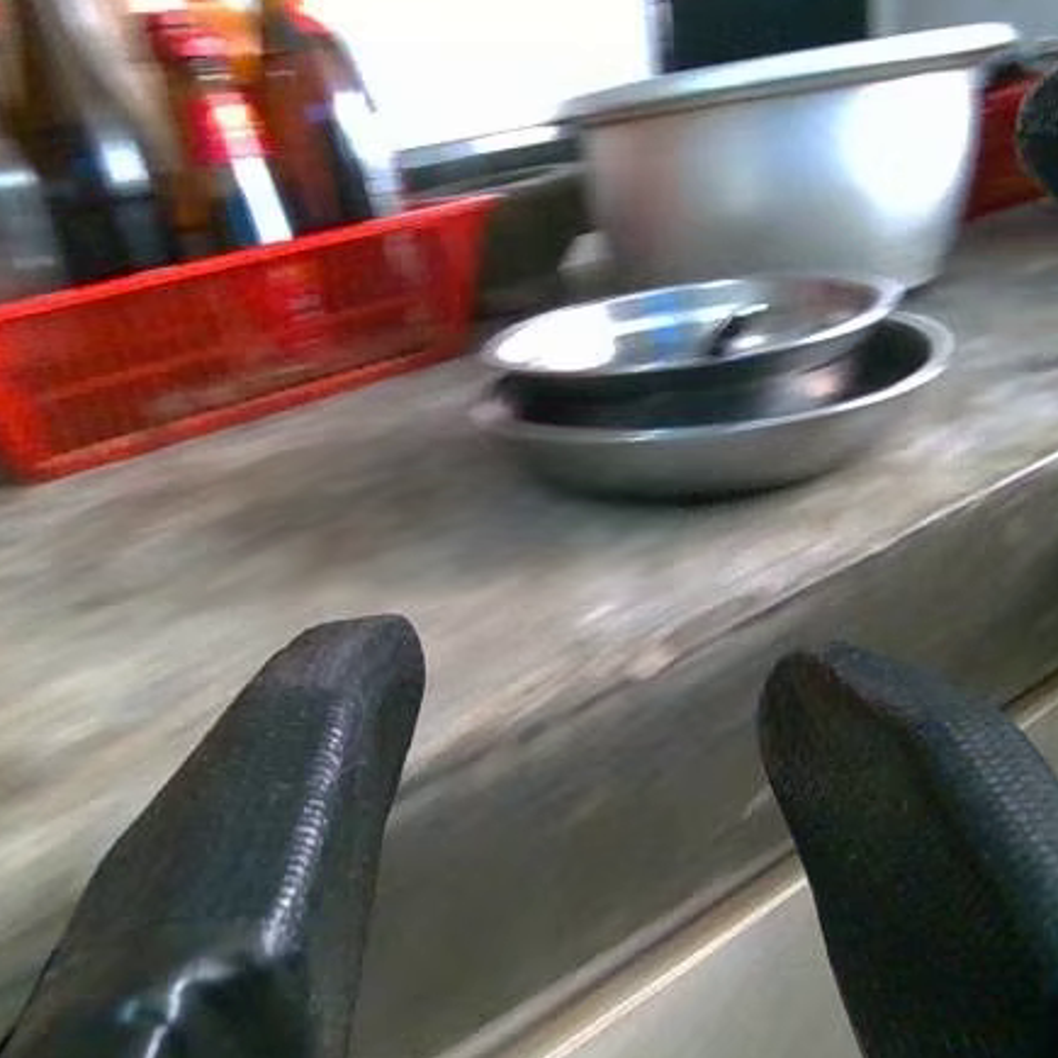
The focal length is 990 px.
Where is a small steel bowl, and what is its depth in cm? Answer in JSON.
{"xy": [628, 346], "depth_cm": 39.7}
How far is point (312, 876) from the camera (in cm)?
6.1
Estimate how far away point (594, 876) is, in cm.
23.7
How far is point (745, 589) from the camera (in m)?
0.251
